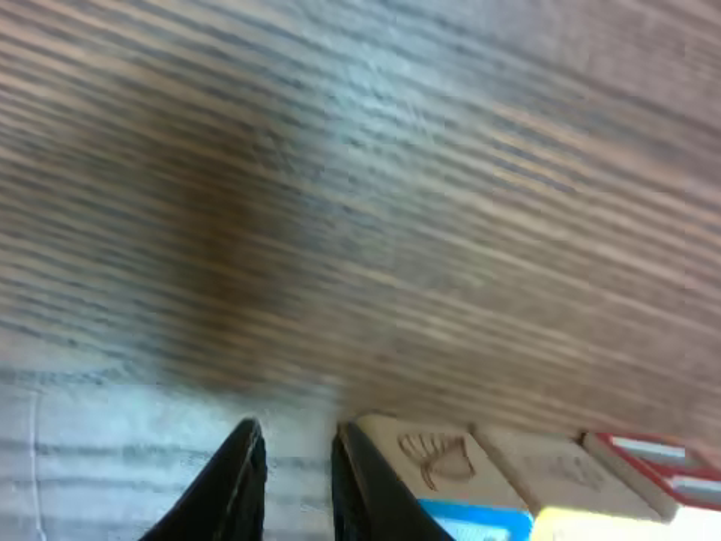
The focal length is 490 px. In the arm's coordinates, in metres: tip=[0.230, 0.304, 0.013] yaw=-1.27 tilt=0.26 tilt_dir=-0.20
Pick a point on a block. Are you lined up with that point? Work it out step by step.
Block: pixel (712, 510)
Spot straight below the gripper: (285, 400)
Gap right in the picture ≈ 0.082 m
Gap up in the picture ≈ -0.012 m
Picture right, in the arm's axes = (cos(yaw), sin(yaw)) = (cos(-1.27), sin(-1.27)) = (0.296, -0.955)
Picture up, in the arm's axes = (-sin(yaw), cos(yaw)) = (0.955, 0.296)
Move = gap right × picture right + gap up × picture up = 0.082 × (0.296, -0.955) + (-0.012) × (0.955, 0.296) = (0.013, -0.082) m
New position = tip + move = (0.230, 0.304) + (0.013, -0.082) = (0.243, 0.222) m
Distance to move = √(0.013² + (-0.082)²) = 0.083 m
Lined up (within 0.02 m)? 0.083 ≥ 0.02, so no
